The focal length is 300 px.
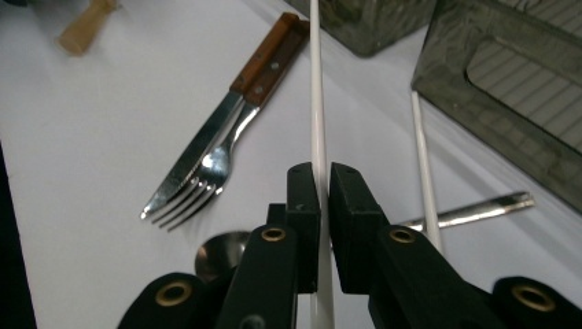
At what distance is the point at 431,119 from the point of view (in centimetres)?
20.0

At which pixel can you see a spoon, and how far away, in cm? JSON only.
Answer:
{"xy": [479, 209], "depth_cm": 16.4}

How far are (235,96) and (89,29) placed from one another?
179 mm

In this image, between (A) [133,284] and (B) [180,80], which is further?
(B) [180,80]

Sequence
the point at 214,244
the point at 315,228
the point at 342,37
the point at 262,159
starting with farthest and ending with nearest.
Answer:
1. the point at 342,37
2. the point at 262,159
3. the point at 214,244
4. the point at 315,228

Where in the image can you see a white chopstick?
[316,96]

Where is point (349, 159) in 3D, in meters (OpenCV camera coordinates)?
(0.037, -0.003, 0.188)

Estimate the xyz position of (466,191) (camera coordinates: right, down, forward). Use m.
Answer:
(0.101, 0.016, 0.171)

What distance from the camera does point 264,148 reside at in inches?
7.80

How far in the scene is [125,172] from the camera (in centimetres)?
19.8

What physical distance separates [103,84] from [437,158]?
0.262 metres

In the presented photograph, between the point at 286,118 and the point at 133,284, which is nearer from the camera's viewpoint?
the point at 133,284

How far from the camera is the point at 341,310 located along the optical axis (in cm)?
14.0

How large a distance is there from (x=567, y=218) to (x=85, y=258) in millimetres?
265

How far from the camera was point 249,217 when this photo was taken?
0.173 meters

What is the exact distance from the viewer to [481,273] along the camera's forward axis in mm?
147

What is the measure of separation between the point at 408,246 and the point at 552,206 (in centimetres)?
15.3

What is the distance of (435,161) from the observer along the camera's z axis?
0.602 ft

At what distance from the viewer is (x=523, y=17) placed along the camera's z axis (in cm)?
13.2
